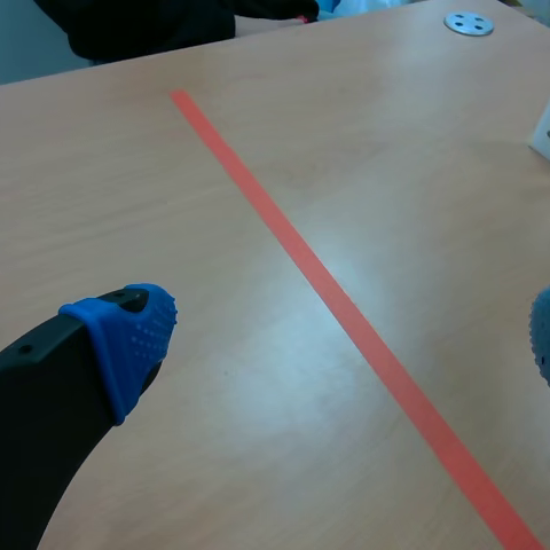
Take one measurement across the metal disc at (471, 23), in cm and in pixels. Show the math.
Physical size: about 6.9 cm
Endpoints: (444, 20), (493, 26)
Apparent size = sqrt((493 - 444)^2 + (26 - 20)^2) = 49 px
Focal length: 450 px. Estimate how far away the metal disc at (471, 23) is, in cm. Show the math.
Depth = focal length * physical size / apparent size = 450 * 6.9 / 49 = 63.4 cm
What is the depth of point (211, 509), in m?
0.253
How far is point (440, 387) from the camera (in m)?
0.305
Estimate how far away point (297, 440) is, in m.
0.279
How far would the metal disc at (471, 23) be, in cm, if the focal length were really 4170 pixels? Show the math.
Depth = focal length * physical size / apparent size = 4170 * 6.9 / 49 = 587.2 cm
